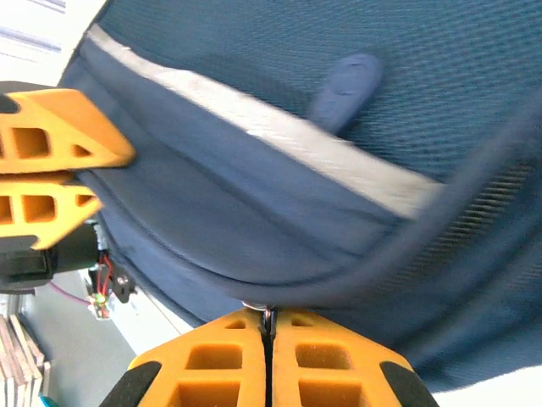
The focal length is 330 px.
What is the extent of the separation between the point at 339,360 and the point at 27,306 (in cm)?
89.8

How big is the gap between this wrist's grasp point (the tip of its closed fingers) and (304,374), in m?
0.035

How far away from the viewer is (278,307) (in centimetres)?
8.8

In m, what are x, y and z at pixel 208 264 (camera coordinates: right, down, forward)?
(-0.019, 0.018, 0.096)

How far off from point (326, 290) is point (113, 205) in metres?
0.077

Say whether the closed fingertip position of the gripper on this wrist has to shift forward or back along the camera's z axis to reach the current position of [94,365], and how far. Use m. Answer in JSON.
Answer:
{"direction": "forward", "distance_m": 0.417}

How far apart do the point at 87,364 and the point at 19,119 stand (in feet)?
1.823

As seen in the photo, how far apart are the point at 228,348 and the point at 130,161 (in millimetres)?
86

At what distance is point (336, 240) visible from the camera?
0.295 feet

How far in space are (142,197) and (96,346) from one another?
0.502m

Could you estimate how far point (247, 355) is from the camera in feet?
0.216

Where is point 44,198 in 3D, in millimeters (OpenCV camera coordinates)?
(-81, -1, 116)

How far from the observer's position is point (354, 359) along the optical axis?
64 millimetres

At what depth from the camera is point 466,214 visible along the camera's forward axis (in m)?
0.079

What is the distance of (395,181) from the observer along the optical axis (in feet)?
0.287

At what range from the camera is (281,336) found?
2.84 inches

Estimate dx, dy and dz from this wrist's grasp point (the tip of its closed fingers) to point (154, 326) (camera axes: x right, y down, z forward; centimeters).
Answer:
(-14.1, 11.1, 29.8)

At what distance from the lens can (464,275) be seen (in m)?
0.085

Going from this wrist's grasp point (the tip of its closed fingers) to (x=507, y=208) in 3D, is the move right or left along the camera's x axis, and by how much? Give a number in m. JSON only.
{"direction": "right", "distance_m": 0.055}

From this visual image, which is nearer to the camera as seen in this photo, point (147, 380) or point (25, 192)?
point (147, 380)

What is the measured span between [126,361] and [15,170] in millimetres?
418

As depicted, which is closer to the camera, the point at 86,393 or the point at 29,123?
the point at 29,123

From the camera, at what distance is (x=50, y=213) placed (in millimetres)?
119

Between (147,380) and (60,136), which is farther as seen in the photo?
(60,136)

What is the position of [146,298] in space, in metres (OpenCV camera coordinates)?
(-0.154, 0.117, 0.401)

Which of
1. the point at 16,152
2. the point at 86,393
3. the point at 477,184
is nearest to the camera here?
the point at 477,184

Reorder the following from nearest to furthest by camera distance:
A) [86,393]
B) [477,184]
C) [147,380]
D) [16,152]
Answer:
[147,380] → [477,184] → [16,152] → [86,393]
